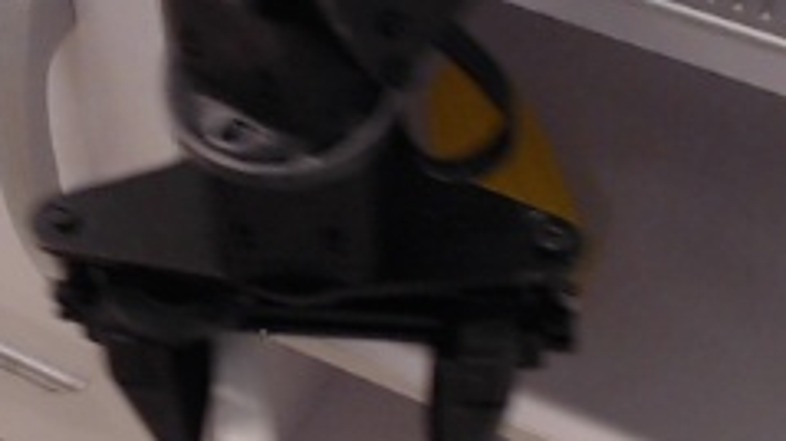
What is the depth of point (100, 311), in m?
0.384
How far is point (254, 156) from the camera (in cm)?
32.9
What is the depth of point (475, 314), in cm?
37.6
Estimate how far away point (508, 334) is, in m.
0.373
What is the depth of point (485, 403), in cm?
38.5
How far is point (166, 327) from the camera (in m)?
0.384
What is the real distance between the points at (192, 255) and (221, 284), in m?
0.008
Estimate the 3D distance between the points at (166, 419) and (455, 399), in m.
0.062
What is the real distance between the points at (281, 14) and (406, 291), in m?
0.082
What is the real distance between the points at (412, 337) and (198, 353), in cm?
5.2
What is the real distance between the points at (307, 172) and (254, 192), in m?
0.022
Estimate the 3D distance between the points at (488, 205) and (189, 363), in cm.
7.4
